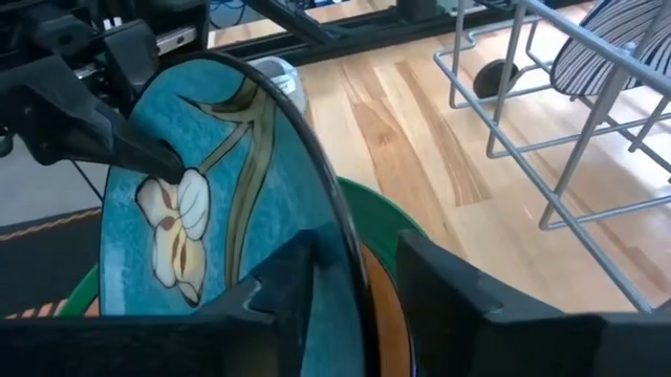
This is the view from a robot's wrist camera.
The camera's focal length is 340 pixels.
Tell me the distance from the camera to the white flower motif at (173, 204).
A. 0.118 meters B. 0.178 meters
B.
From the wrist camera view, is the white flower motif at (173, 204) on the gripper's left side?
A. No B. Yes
B.
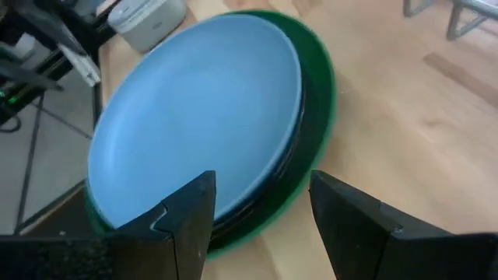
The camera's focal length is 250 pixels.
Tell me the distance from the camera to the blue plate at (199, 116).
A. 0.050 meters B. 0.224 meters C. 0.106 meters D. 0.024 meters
B.
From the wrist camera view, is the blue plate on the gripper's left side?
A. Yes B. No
A.
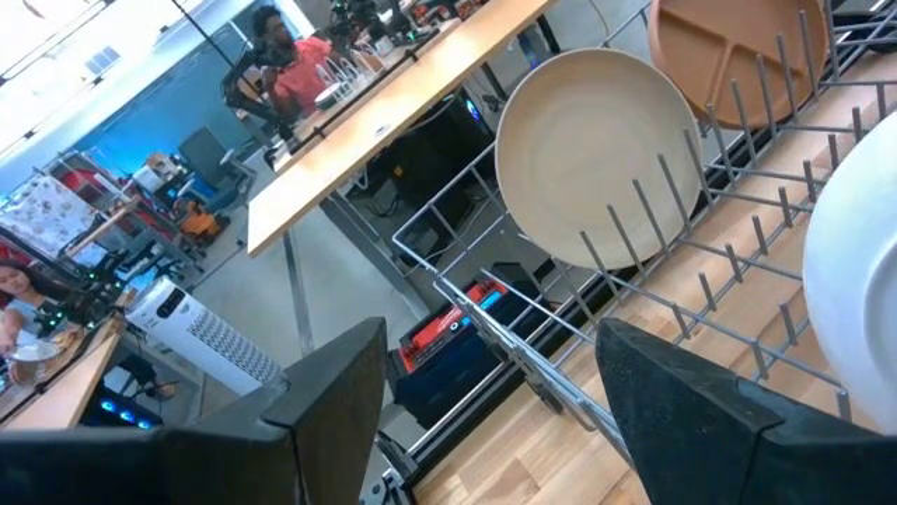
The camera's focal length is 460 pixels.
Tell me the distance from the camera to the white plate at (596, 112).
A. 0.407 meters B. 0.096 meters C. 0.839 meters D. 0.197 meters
A.
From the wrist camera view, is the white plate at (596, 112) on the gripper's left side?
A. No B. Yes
A.
